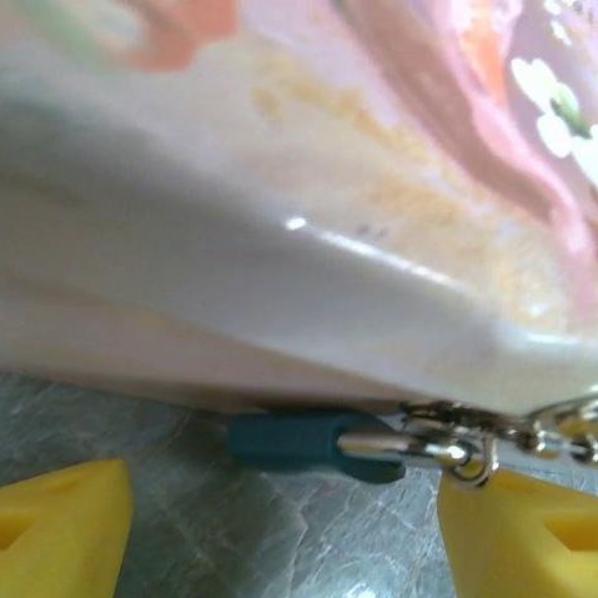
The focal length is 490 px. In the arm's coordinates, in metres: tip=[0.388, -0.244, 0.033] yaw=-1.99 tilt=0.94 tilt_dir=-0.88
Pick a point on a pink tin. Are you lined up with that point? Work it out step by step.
Pink tin: at (297, 187)
Spot straight below the gripper: (284, 482)
Gap right in the image ~ -0.036 m (as if seen from straight overhead; perspective puts the point's pixel right of the landing spot)
Gap up in the image ~ 0.017 m
Image right, in the arm's axes = (cos(yaw), sin(yaw)) = (cos(-1.99), sin(-1.99)) = (-0.407, -0.913)
Image up, in the arm's axes = (-sin(yaw), cos(yaw)) = (0.913, -0.407)
Move = gap right * image right + gap up * image up = -0.036 * (-0.407, -0.913) + 0.017 * (0.913, -0.407) = (0.030, 0.026) m
New position = tip + move = (0.388, -0.244) + (0.030, 0.026) = (0.418, -0.218) m
Length of the move = sqrt(0.030**2 + 0.026**2) = 0.040 m
Lined up (within 0.02 m)? 0.040 >= 0.02, so no
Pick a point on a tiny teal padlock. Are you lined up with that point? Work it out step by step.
Tiny teal padlock: at (291, 442)
Spot straight below the gripper: (284, 482)
Gap right in the image ~ -0.006 m
Gap up in the image ~ 0.007 m
Image right, in the arm's axes = (cos(yaw), sin(yaw)) = (cos(-1.99), sin(-1.99)) = (-0.407, -0.913)
Image up, in the arm's axes = (-sin(yaw), cos(yaw)) = (0.913, -0.407)
Move = gap right * image right + gap up * image up = -0.006 * (-0.407, -0.913) + 0.007 * (0.913, -0.407) = (0.009, 0.003) m
New position = tip + move = (0.388, -0.244) + (0.009, 0.003) = (0.397, -0.241) m
Length of the move = sqrt(0.009**2 + 0.003**2) = 0.009 m
Lined up (within 0.02 m)? 0.009 < 0.02, so yes
